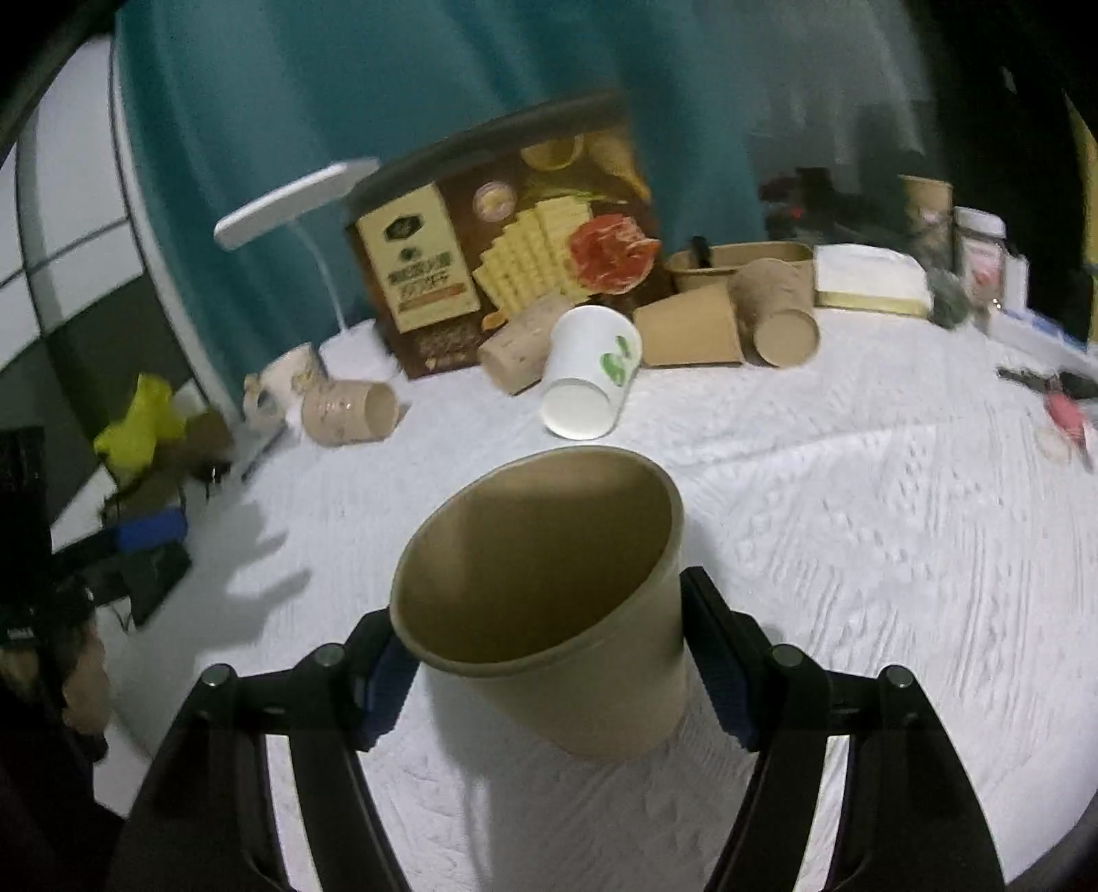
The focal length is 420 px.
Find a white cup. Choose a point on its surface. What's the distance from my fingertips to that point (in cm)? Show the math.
Where the fingertips would meet: pixel (558, 574), depth ≈ 12.9 cm
White cup: pixel (593, 373), depth ≈ 26.2 cm
Forward = object depth - fingertip depth = 26.2 - 12.9 = 13.3 cm
Right of the fingertips ≈ 2.4 cm
Down from the fingertips ≈ -9.0 cm
Distance = sqrt(forward^2 + right^2 + down^2) = sqrt(13.3^2 + 2.4^2 + (-9.0)^2) = 16.2 cm
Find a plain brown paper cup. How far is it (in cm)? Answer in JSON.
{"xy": [549, 604], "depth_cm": 13.1}
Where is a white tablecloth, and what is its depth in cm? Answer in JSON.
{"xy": [857, 549], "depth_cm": 15.5}
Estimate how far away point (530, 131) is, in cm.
30.4
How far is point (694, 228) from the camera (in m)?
0.423
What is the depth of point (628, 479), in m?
0.108
